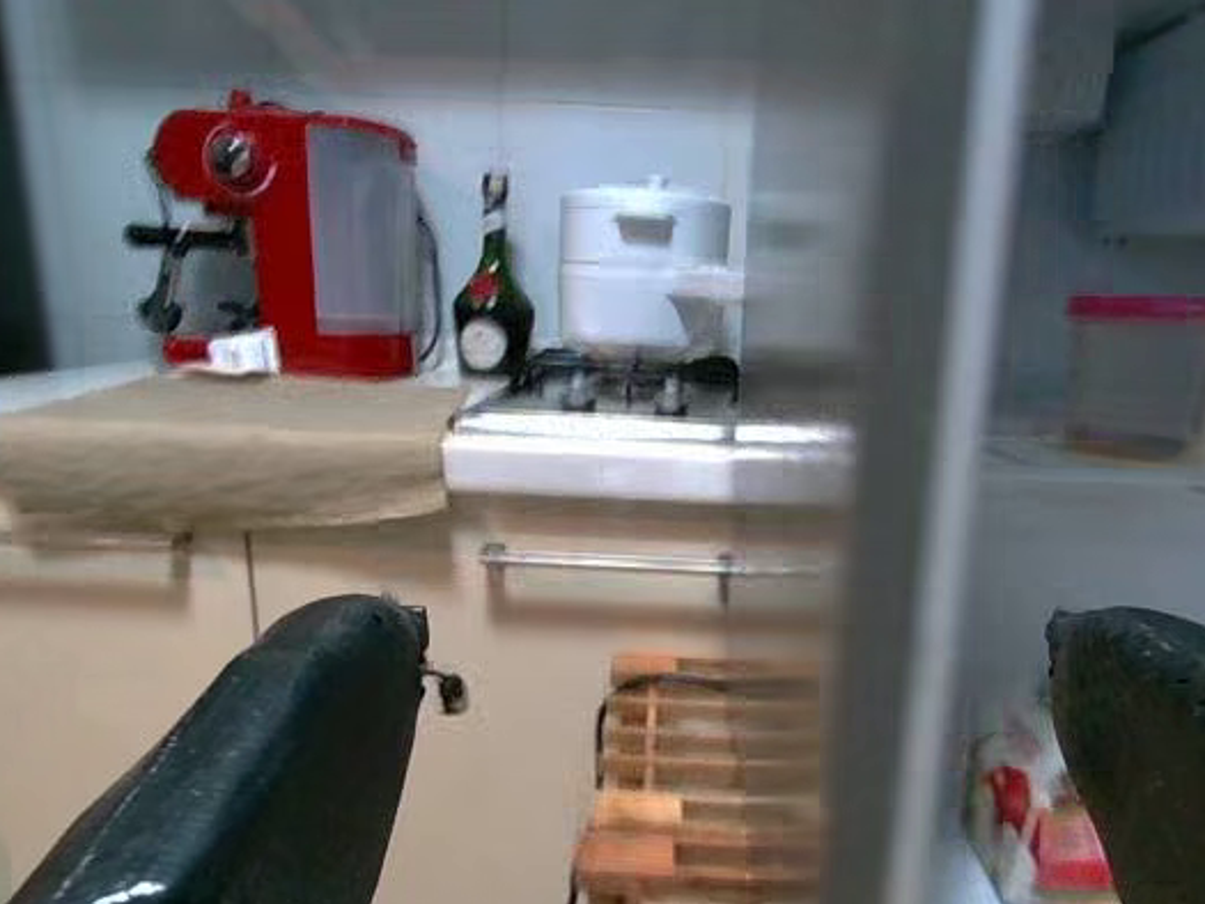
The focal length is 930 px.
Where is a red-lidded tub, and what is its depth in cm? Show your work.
Position in the image: (1146, 365)
Edge pixels: (1150, 460), (1156, 295)
Apparent size = sqrt((1156 - 1150)^2 + (460 - 295)^2) = 165 px
Real size ≈ 6.4 cm
Distance = focal length * real size / apparent size = 930 * 6.4 / 165 = 36.1 cm
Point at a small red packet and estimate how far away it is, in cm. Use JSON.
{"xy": [1031, 822], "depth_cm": 37.5}
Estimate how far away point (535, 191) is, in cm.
110.9
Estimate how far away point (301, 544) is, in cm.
70.9
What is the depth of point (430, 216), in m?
1.12
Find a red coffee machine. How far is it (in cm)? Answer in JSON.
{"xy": [285, 232], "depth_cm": 93.9}
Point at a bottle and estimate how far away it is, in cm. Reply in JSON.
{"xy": [487, 297], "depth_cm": 105.0}
